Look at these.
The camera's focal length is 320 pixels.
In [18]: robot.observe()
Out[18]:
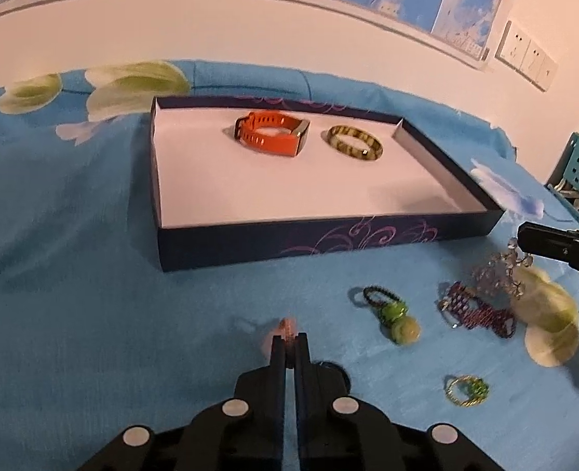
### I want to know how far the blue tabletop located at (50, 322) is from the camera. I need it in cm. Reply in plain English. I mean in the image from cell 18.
Maybe 12 cm.

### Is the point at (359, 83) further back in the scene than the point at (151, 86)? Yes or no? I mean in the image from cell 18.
Yes

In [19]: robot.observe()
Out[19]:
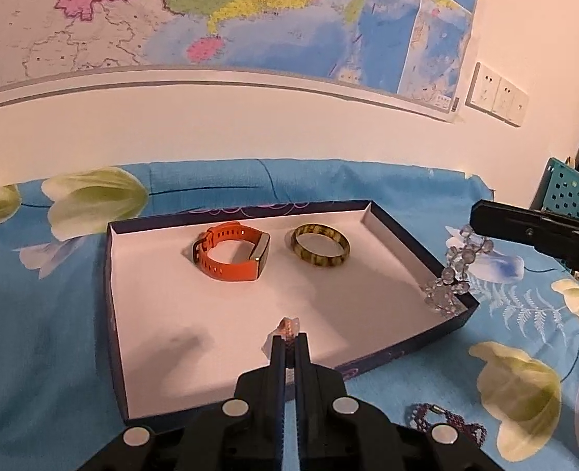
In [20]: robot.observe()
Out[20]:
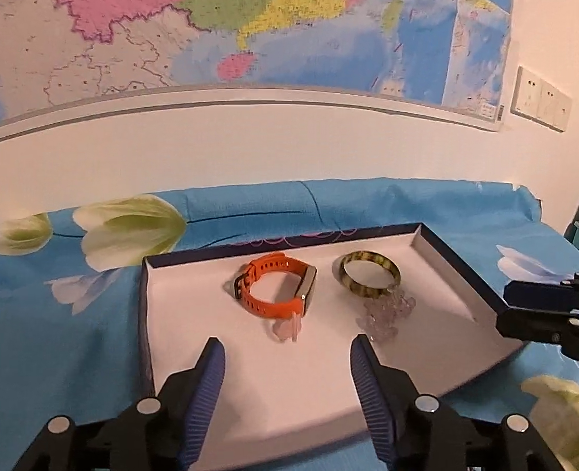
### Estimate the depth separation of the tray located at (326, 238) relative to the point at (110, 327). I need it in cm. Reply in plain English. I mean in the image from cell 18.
6 cm behind.

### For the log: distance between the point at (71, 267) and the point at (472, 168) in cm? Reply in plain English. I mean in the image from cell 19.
Just about 71 cm.

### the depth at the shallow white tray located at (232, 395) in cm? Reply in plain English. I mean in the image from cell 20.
The camera is 19 cm from the shallow white tray located at (232, 395).

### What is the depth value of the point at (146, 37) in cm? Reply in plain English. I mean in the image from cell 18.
29 cm.

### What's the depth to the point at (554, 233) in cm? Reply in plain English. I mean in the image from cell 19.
That's 13 cm.

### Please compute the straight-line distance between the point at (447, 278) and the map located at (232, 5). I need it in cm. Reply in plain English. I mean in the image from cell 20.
I get 35 cm.

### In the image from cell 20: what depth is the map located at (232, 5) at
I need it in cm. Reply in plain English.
Around 25 cm.

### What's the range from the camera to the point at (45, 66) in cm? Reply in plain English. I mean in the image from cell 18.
Depth: 25 cm.

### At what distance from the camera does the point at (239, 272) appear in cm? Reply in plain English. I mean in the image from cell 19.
The depth is 26 cm.

